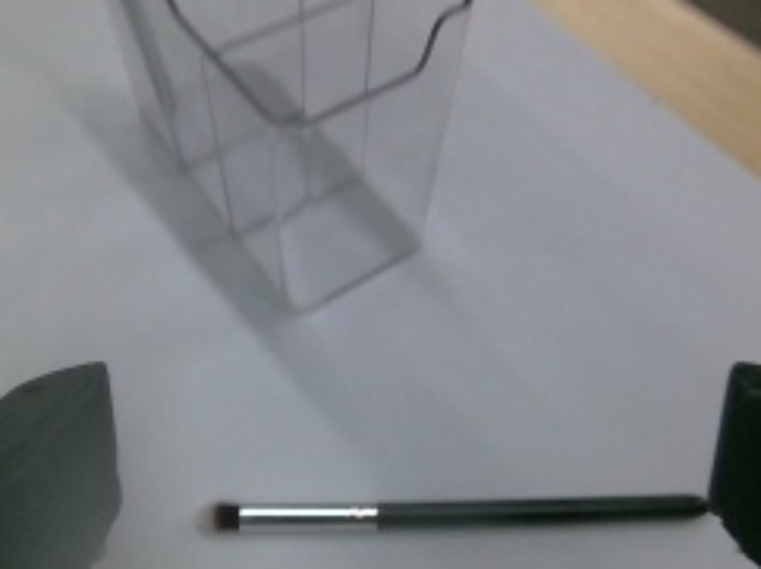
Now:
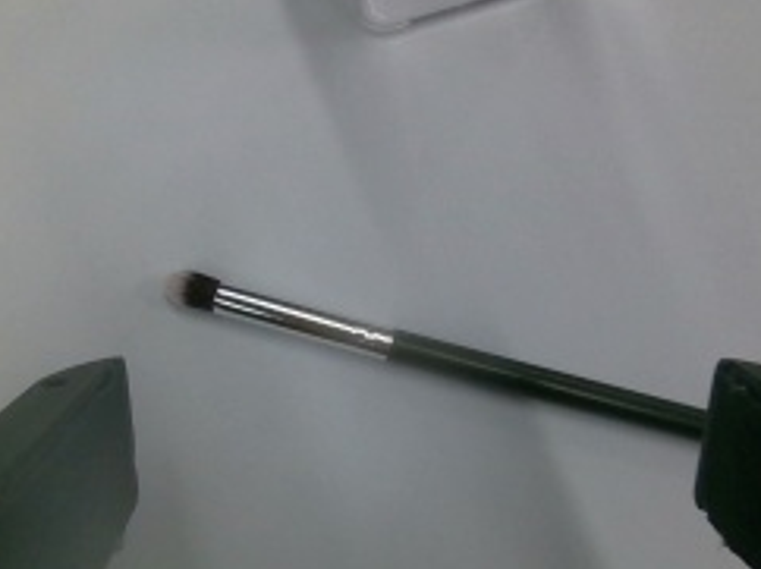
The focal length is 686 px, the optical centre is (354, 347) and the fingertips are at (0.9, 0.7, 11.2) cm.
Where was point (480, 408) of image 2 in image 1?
[462, 545]
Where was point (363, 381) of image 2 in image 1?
[362, 552]
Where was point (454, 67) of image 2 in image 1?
[362, 321]
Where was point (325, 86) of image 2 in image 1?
[277, 352]
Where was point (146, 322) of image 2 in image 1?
[186, 552]
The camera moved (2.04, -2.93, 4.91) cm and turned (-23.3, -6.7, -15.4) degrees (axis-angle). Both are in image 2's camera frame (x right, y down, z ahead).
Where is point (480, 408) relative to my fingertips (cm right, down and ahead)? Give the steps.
Same point in image 1: (462, 545)
Lens distortion: small
Corrected for the turn = (462, 545) rotated by (23.3, 6.7, 15.4) degrees = (521, 296)
Shift in y = 296 − 408 = -112 px
Pixels from centre = 296 − 347 = -51 px
Depth = (focal length × move down − pixels from centre × move ahead) ÷ shift = (686 × (-2.93) − (-51) × 4.91) ÷ (-112) = (-2009.98 − (-250.41)) ÷ (-112) = -1759.57 ÷ (-112) = 15.7 cm
Right of the camera = (x − centre x) × depth ÷ focal length = (480 − 354) × 15.7 ÷ 686 = 2.9 cm
Down from the camera = (y − centre y) × depth ÷ focal length = (408 − 347) × 15.7 ÷ 686 = 1.4 cm
From the fingertips = (right, down, depth) − fingertips = (2.9, 1.4, 15.7) − (0.9, 0.7, 11.2) = (2.0, 0.7, 4.5) cm
Between the fingers? no
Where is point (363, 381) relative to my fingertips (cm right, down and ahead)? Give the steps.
Same point in image 1: (362, 552)
Lens distortion: small
Corrected for the turn = (362, 552) rotated by (23.3, 6.7, 15.4) degrees = (425, 276)
Shift in y = 276 − 381 = -105 px
Pixels from centre = 276 − 347 = -71 px
Depth = (focal length × move down − pixels from centre × move ahead) ÷ shift = (686 × (-2.93) − (-71) × 4.91) ÷ (-105) = (-2009.98 − (-348.61)) ÷ (-105) = -1661.37 ÷ (-105) = 15.8 cm
Right of the camera = (x − centre x) × depth ÷ focal length = (363 − 354) × 15.8 ÷ 686 = 0.2 cm
Down from the camera = (y − centre y) × depth ÷ focal length = (381 − 347) × 15.8 ÷ 686 = 0.8 cm
From the fingertips = (right, down, depth) − fingertips = (0.2, 0.8, 15.8) − (0.9, 0.7, 11.2) = (-0.7, 0.1, 4.6) cm
Between the fingers? no
